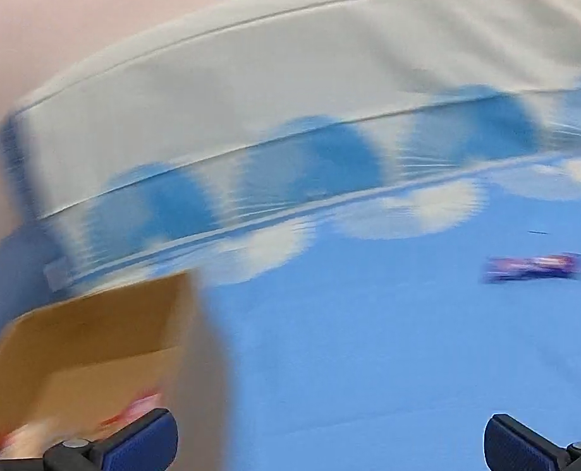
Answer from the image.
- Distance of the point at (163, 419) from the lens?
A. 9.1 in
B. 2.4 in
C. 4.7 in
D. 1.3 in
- C
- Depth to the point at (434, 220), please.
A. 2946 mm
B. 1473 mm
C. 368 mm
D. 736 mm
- D
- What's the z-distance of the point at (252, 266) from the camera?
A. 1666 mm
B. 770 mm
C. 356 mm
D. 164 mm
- B
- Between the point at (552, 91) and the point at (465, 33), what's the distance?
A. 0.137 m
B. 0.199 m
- B
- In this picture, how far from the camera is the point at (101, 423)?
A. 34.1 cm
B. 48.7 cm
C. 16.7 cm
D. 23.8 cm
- B
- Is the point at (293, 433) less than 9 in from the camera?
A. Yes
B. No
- B
